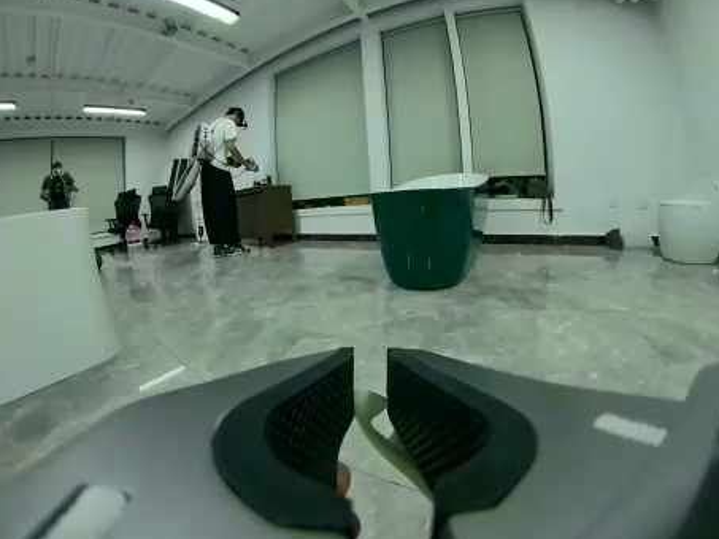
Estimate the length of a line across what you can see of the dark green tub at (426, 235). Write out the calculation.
Actual size ≈ 47.0 cm
Edge pixels: (378, 238), (473, 228)
Size in pixels = sqrt((473 - 378)^2 + (238 - 228)^2) = 96 px
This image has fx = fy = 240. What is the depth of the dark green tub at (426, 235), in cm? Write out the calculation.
Depth = focal length * actual size / size in pixels = 240 * 47.0 / 96 = 117.5 cm
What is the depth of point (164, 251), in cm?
291.9
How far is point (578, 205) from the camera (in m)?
1.79
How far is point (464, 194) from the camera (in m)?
1.03
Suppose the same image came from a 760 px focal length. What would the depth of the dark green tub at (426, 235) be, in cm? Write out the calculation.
Depth = focal length * actual size / size in pixels = 760 * 47.0 / 96 = 372.1 cm
